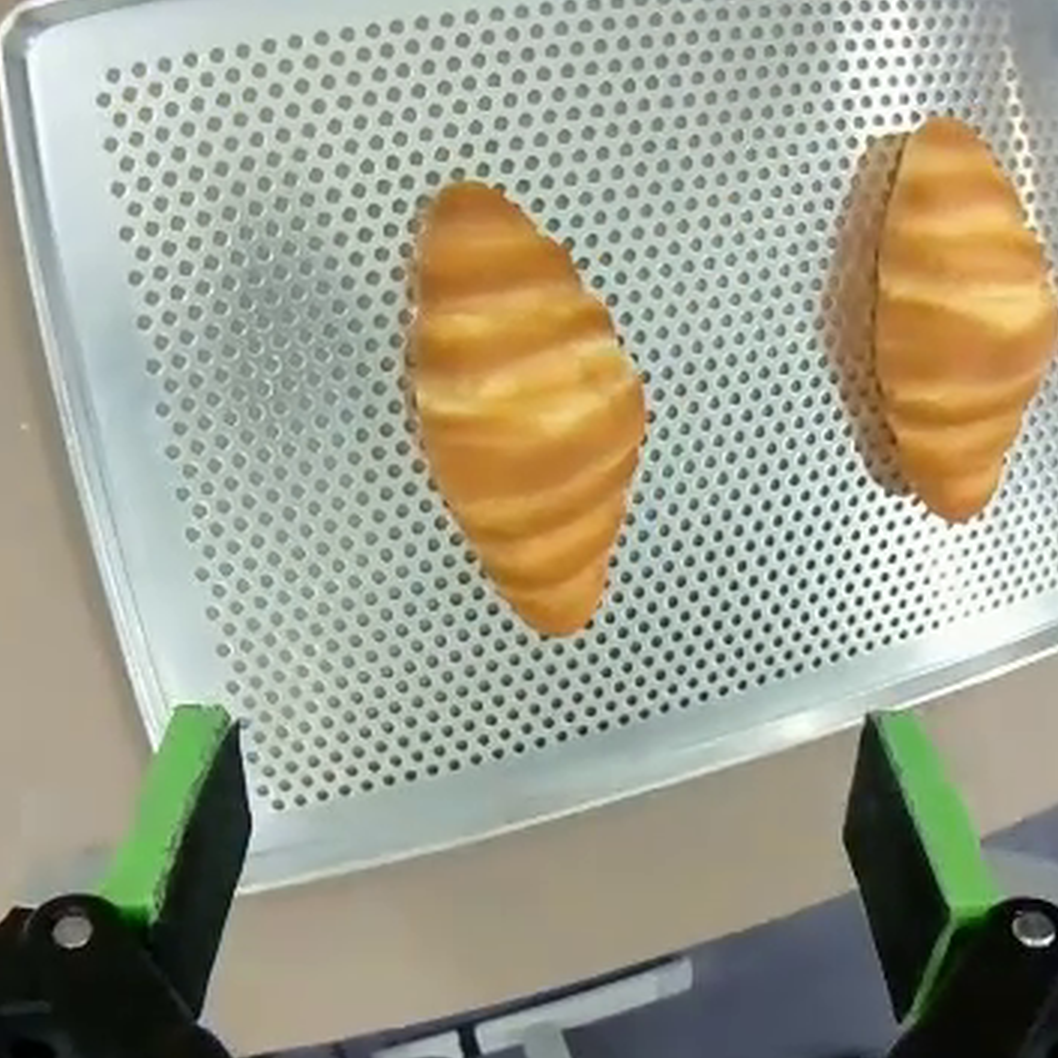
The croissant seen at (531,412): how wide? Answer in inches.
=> Approx. 2.6 inches
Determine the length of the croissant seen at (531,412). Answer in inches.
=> Approx. 5.1 inches
